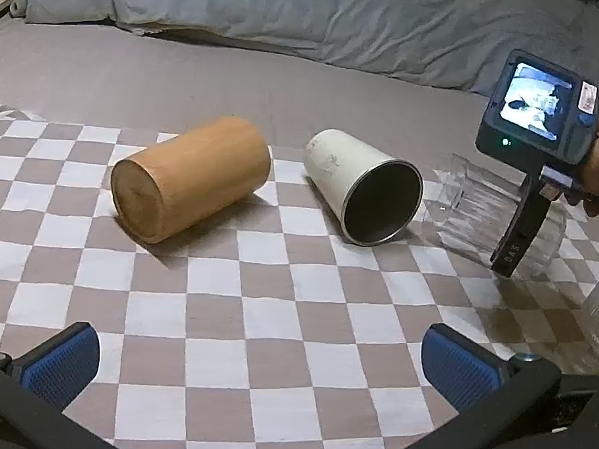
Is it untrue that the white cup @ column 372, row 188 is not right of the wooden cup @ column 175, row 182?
Yes

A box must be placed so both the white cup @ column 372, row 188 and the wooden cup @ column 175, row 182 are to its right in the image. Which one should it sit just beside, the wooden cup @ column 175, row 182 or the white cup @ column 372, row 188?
The wooden cup

